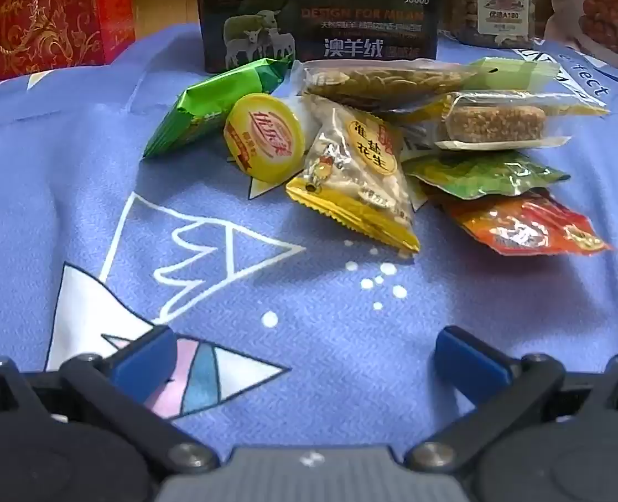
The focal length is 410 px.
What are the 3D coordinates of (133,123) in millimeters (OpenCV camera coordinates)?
(-120, -86, 253)

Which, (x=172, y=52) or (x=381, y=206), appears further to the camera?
(x=172, y=52)

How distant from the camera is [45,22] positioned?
311mm

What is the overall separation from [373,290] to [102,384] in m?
0.11

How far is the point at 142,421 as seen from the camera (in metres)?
0.07

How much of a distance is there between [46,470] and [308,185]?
5.45 inches

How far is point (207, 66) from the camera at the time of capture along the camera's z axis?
12.37 inches

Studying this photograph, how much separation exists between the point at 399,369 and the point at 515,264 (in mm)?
77

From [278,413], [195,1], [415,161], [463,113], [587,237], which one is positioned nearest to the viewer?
[278,413]

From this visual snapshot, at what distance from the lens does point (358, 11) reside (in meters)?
0.29

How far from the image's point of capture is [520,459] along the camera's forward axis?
5.4cm

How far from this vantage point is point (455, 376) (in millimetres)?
119

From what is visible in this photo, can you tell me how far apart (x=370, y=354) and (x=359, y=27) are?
266mm

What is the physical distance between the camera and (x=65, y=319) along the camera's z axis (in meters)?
0.15

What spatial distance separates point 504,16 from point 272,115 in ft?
1.14

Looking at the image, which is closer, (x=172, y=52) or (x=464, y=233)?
(x=464, y=233)

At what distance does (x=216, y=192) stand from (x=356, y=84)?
9.0cm

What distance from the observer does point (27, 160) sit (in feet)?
0.75

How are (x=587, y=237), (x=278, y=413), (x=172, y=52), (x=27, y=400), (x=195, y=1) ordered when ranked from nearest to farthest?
(x=27, y=400) → (x=278, y=413) → (x=587, y=237) → (x=172, y=52) → (x=195, y=1)

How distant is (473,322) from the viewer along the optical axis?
0.15 m

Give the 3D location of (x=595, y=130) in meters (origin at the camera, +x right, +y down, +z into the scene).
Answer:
(0.216, -0.089, 0.246)

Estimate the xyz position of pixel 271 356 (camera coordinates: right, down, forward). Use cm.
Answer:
(-1.3, 3.8, 14.4)

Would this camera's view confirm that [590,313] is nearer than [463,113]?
Yes
